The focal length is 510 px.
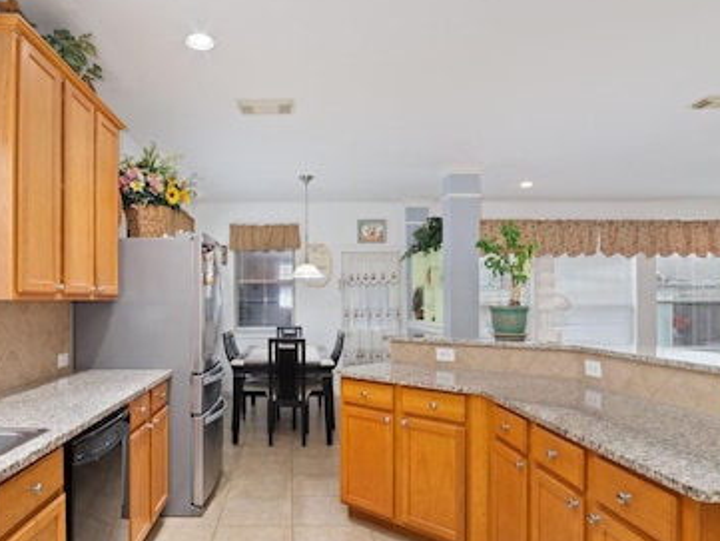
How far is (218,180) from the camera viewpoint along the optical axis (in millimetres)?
5226

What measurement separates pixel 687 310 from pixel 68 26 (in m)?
7.45

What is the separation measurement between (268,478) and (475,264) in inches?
94.1

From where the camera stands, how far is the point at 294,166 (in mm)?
4788

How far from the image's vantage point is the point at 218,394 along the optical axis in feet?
10.9

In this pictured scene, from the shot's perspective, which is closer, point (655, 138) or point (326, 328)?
point (655, 138)

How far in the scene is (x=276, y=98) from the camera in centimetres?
319

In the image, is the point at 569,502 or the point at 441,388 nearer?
the point at 569,502

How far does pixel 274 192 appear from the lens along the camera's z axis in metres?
5.91

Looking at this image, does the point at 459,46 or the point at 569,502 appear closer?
the point at 569,502

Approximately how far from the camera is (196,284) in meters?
2.95

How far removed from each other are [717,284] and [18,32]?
799 centimetres

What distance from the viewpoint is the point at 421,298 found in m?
5.86

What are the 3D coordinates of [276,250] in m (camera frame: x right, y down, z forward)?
(-1.11, -0.24, 6.36)

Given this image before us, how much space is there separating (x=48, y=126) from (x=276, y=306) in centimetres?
450

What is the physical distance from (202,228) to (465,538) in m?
4.93

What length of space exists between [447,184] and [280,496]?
299cm

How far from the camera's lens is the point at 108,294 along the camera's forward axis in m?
2.65

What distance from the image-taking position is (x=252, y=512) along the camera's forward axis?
9.73ft

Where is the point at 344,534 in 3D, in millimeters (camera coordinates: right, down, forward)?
(-108, 1481, 2776)

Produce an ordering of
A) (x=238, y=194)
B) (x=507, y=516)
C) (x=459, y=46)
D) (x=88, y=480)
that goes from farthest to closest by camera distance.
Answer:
(x=238, y=194)
(x=459, y=46)
(x=507, y=516)
(x=88, y=480)

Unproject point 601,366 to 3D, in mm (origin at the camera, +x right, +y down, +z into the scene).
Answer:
(1072, 448, 2471)

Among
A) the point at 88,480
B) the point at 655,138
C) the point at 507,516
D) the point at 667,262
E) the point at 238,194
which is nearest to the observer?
the point at 88,480
